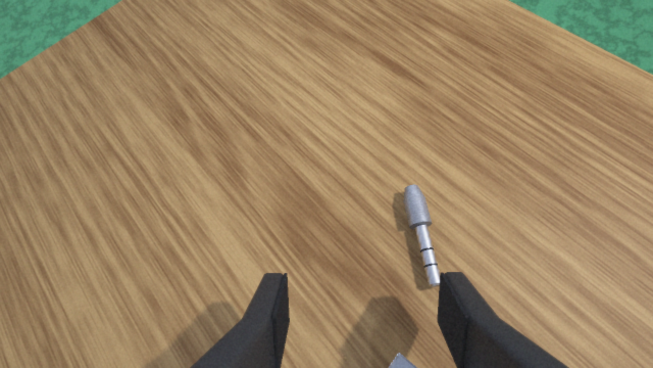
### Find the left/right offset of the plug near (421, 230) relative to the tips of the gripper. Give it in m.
Roughly 0.031 metres to the right.

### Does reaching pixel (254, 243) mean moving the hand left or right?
Left, I think.

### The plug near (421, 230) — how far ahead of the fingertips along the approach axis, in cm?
3.7 centimetres in the pointing direction.

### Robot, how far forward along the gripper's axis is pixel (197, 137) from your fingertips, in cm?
About 10.1 centimetres, forward only.

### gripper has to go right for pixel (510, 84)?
Yes.

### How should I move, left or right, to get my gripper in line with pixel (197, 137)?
Pretty sure it's left.

